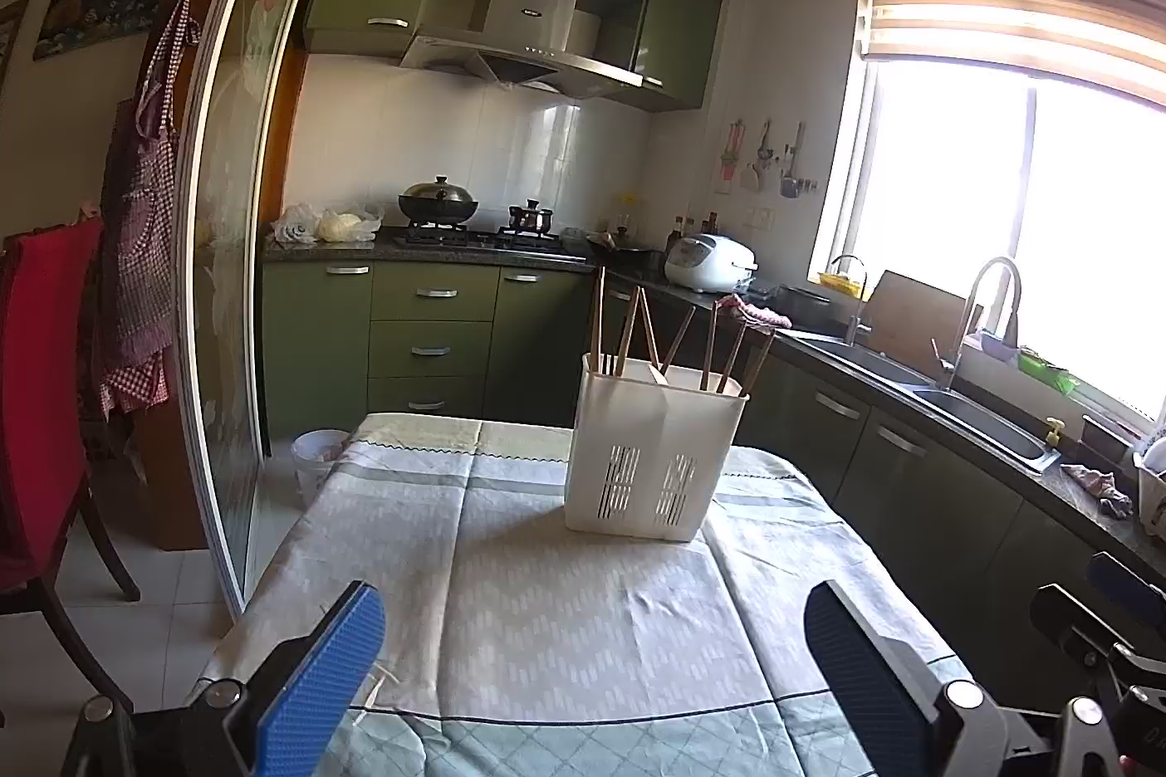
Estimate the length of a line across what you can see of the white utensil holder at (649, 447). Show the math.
Actual size ≈ 13.8 cm
Edges: (571, 438), (724, 464)
Apparent size = sqrt((724 - 571)^2 + (464 - 438)^2) = 155 px
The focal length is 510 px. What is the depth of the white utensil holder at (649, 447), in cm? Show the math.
Distance from the camera = focal length * actual size / apparent size = 510 * 13.8 / 155 = 45.4 cm
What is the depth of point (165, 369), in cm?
92.7
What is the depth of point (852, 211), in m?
1.61
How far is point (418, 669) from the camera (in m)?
0.30
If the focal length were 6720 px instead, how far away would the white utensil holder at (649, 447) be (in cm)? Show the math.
Distance from the camera = focal length * actual size / apparent size = 6720 * 13.8 / 155 = 598.3 cm
